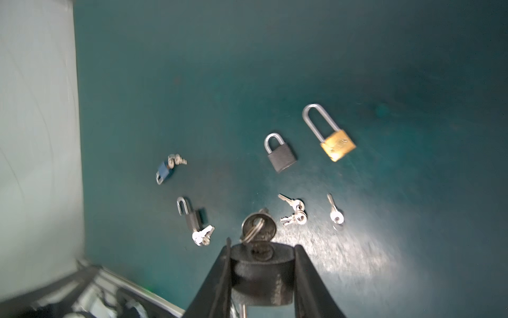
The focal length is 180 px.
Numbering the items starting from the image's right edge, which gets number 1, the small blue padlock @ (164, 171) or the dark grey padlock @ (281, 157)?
the dark grey padlock
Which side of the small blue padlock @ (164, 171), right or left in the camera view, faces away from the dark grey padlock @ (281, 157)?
left
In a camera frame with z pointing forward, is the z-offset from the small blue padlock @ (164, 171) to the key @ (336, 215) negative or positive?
negative
